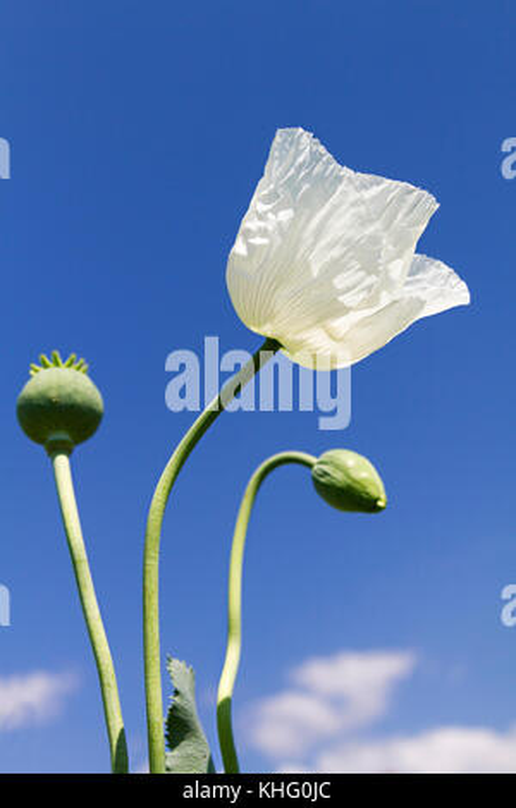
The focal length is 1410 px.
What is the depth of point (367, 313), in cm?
60.0
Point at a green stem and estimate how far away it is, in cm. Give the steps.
Pixel: (153, 552)
Edges: (150, 769), (267, 339)
Span in pixels = √((267 − 150)² + (769 − 339)²) = 446 px
Real span ≈ 17.8 cm
Depth = focal length × real span ÷ span in pixels = 1410 × 17.8 ÷ 446 = 56.3 cm
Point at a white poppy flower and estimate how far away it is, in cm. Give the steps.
Pixel: (334, 257)
Edges: (258, 183), (405, 327)
Span in pixels = √((405 − 258)² + (327 − 183)²) = 206 px
Real span ≈ 8.7 cm
Depth = focal length × real span ÷ span in pixels = 1410 × 8.7 ÷ 206 = 59.5 cm
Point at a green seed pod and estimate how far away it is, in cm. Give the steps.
Pixel: (59, 404)
Edges: (57, 353), (59, 449)
Span in pixels = √((59 − 57)² + (449 − 353)²) = 96 px
Real span ≈ 4.0 cm
Depth = focal length × real span ÷ span in pixels = 1410 × 4.0 ÷ 96 = 58.8 cm
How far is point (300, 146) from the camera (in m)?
0.60
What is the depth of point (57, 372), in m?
0.59
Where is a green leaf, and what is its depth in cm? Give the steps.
Pixel: (186, 726)
Edges: (178, 661), (191, 772)
Span in pixels = √((191 − 178)² + (772 − 661)²) = 112 px
Real span ≈ 4.6 cm
Depth = focal length × real span ÷ span in pixels = 1410 × 4.6 ÷ 112 = 57.9 cm
